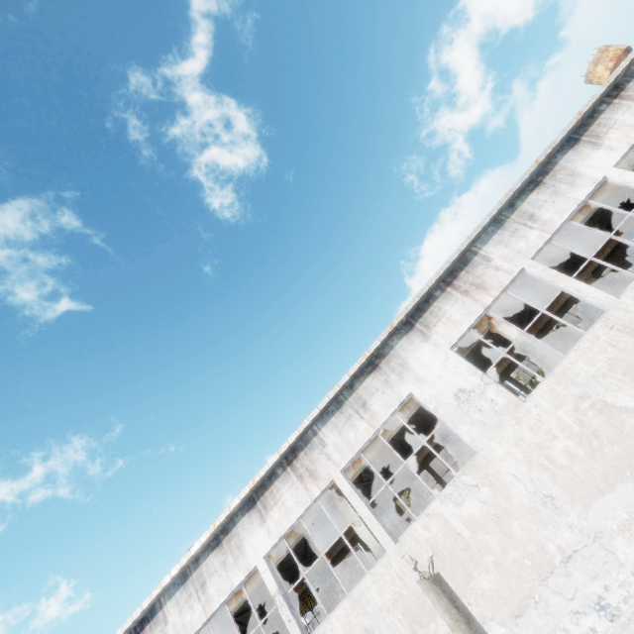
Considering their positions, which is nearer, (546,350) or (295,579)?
(546,350)

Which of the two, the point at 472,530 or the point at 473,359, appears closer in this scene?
the point at 472,530

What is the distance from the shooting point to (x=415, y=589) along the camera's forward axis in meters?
8.95

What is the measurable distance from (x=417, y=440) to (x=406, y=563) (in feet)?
62.2

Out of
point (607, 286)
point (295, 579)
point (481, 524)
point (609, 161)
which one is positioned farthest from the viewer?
point (295, 579)

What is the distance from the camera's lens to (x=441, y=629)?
8.40 metres

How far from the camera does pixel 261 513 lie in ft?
38.7

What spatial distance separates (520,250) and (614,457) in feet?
21.8

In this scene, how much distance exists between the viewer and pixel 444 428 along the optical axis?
23.7 metres

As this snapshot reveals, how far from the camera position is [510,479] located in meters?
8.88

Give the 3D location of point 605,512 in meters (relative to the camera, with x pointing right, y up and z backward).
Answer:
(7.13, -4.83, -7.82)

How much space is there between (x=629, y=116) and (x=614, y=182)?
269 cm

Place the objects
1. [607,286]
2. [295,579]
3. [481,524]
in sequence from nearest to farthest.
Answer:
[481,524] → [607,286] → [295,579]

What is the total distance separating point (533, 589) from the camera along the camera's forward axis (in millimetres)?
7898

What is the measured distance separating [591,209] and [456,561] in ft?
46.7

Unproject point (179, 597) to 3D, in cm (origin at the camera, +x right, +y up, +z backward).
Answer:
(-521, -1067, -1204)

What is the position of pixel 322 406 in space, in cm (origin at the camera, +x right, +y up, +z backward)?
(20, -334, -1180)

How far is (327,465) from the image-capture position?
447 inches

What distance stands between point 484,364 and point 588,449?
775 inches

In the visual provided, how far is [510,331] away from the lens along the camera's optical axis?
42.3 feet

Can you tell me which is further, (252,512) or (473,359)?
(473,359)

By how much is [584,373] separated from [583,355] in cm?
55

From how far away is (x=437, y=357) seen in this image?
36.1ft
